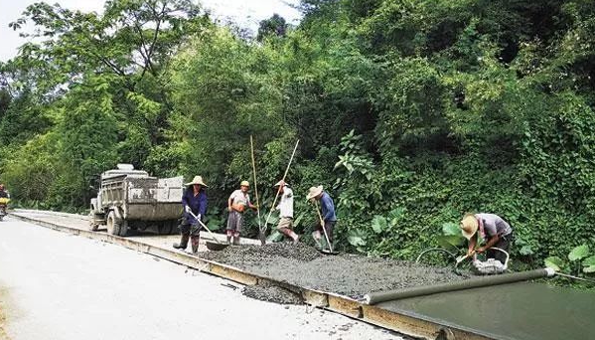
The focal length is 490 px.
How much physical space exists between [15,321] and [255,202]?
8611mm

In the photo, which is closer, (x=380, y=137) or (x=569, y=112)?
(x=569, y=112)

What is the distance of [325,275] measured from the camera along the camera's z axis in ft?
23.8

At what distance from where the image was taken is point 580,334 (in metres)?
4.50

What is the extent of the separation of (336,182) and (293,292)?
5.31m

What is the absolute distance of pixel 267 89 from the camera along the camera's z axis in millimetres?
12448

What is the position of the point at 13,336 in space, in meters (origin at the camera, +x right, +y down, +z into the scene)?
(-2.78, 1.63, 4.79)

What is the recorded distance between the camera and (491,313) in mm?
5236

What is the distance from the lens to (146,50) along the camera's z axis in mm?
22788

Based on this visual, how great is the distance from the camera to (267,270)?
765 centimetres

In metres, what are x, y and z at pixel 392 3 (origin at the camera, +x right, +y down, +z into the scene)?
(2.14, -3.73, 10.92)

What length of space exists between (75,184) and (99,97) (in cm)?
735

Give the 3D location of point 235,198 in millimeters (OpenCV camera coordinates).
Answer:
(-1391, 639, 11020)

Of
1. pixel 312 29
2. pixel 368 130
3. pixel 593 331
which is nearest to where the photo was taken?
pixel 593 331

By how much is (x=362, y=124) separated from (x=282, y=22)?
68.3 ft

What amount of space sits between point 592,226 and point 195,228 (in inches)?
279

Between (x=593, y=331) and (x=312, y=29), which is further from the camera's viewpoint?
(x=312, y=29)

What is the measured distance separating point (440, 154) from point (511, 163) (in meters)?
1.46

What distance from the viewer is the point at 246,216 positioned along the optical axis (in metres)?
13.8

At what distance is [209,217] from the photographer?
15.0 meters

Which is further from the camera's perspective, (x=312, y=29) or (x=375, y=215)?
(x=312, y=29)

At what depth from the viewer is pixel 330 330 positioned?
5.09 m

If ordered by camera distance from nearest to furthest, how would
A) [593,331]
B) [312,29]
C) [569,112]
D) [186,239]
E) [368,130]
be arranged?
[593,331] → [569,112] → [186,239] → [368,130] → [312,29]
